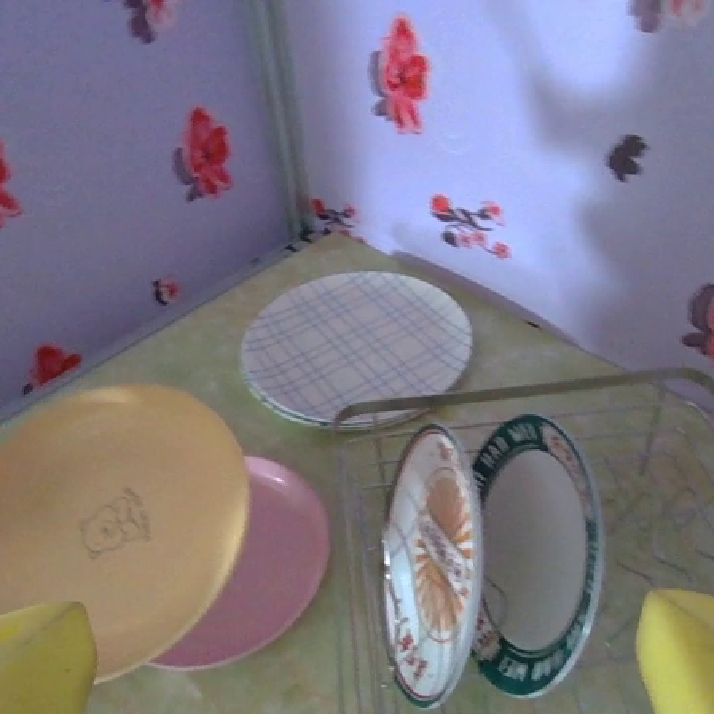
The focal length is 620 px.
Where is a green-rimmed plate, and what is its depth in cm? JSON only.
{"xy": [534, 482], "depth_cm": 42.6}
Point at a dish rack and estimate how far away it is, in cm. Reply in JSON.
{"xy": [702, 513], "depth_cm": 52.7}
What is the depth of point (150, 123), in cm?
73.1
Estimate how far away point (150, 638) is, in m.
0.350
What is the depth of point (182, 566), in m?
0.377
